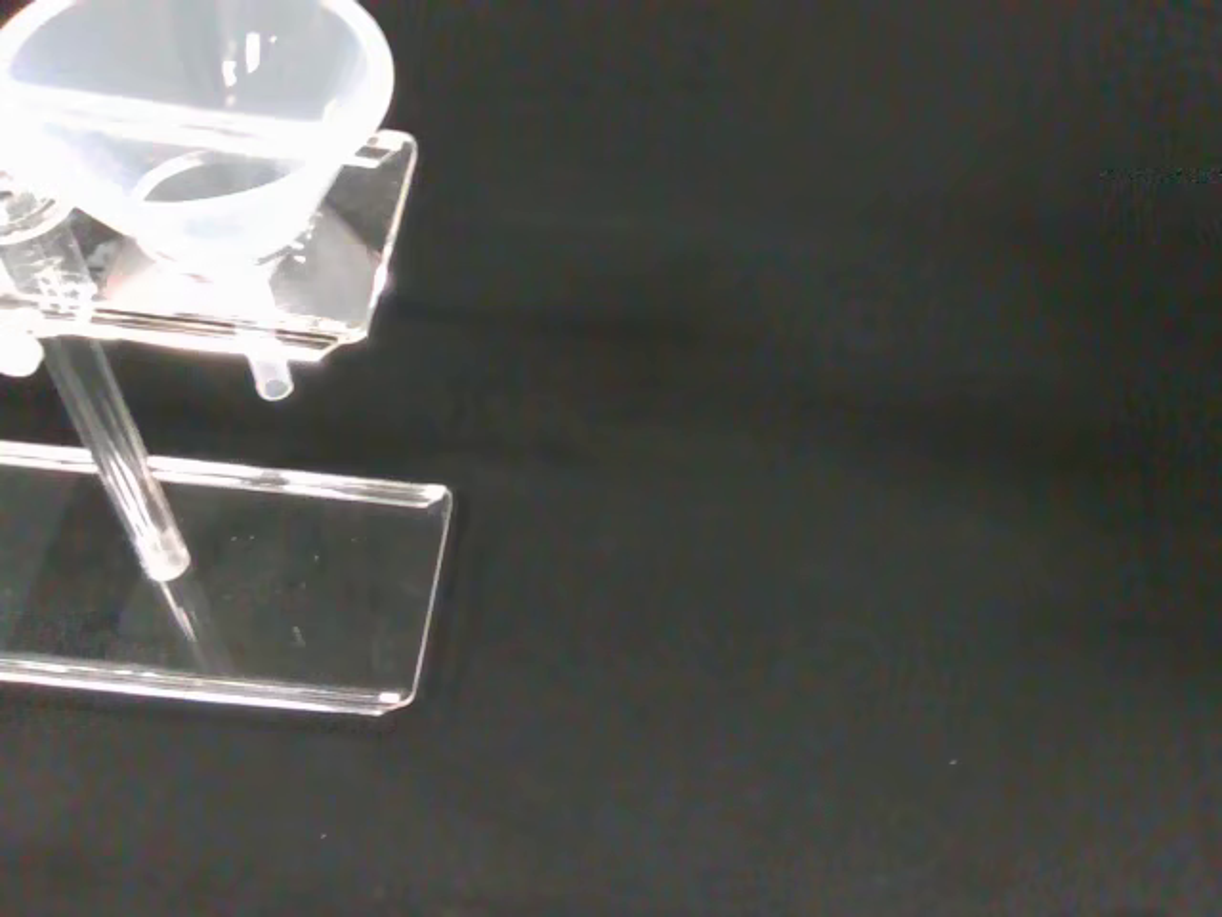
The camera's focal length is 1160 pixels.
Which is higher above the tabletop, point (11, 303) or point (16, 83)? Point (16, 83).
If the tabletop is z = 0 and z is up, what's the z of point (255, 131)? 20.0 cm.
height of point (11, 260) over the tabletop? 18.1 cm.
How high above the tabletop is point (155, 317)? 17.7 cm.
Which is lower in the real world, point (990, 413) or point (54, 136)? Point (990, 413).
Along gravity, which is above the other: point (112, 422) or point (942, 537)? Point (112, 422).
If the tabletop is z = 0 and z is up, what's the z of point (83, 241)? 18.2 cm.
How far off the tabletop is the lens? 38.6 cm.
